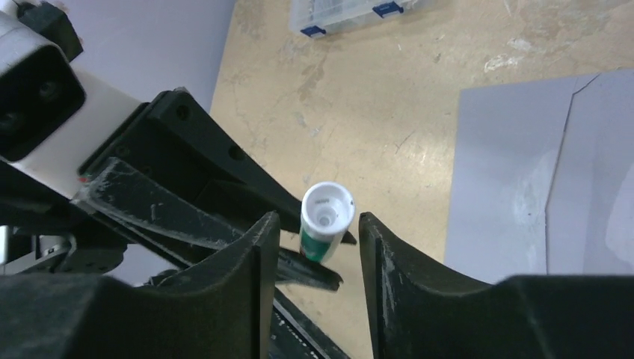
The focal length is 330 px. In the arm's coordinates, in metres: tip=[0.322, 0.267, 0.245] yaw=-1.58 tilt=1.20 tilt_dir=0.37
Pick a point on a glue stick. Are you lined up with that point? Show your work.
Glue stick: pixel (327, 202)
Where the gripper would land if lowered straight down: (318, 241)
Error right in the image ≈ 0.024 m
Error up in the image ≈ 0.012 m
Image right, in the arm's axes = (cos(yaw), sin(yaw)) = (cos(-1.58), sin(-1.58)) = (-0.009, -1.000)
Image up, in the arm's axes = (-sin(yaw), cos(yaw)) = (1.000, -0.009)
Move = error right · image right + error up · image up = 0.024 · (-0.009, -1.000) + 0.012 · (1.000, -0.009) = (0.012, -0.024) m
New position = tip + move = (0.322, 0.267) + (0.012, -0.024) = (0.334, 0.243) m
Length of the move = √(0.012² + (-0.024)²) = 0.027 m
Lined up (within 0.02 m)? 0.027 ≥ 0.02, so no
